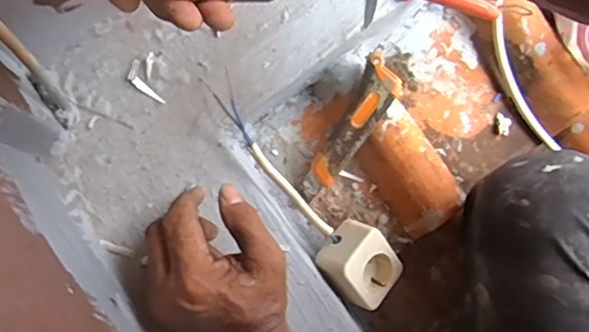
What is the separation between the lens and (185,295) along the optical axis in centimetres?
37.5

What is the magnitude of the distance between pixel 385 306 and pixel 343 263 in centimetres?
11.7

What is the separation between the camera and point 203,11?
0.284 meters

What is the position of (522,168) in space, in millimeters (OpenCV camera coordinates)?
(191, 2, 456)

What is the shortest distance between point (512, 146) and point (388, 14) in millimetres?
201

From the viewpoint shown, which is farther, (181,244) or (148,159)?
(148,159)

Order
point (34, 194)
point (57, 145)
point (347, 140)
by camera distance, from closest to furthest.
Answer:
point (34, 194) → point (57, 145) → point (347, 140)

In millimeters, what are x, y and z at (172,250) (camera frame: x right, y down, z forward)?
(-86, 60, 385)

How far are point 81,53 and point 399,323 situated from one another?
0.401m

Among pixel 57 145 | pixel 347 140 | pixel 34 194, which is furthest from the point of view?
pixel 347 140

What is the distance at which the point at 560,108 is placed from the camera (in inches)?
21.98

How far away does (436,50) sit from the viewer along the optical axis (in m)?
0.584

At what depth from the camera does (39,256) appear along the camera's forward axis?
32.9 cm

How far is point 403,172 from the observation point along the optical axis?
1.753ft

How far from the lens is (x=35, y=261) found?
1.045 ft

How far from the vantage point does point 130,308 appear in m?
0.414

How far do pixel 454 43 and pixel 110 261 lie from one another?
1.348ft

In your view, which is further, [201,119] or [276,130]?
[276,130]

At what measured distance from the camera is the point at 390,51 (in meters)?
0.577

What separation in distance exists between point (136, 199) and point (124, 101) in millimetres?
83

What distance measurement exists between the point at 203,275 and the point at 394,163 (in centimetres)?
23.7

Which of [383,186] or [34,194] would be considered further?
[383,186]

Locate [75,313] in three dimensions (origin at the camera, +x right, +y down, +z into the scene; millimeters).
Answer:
(-130, 87, 323)
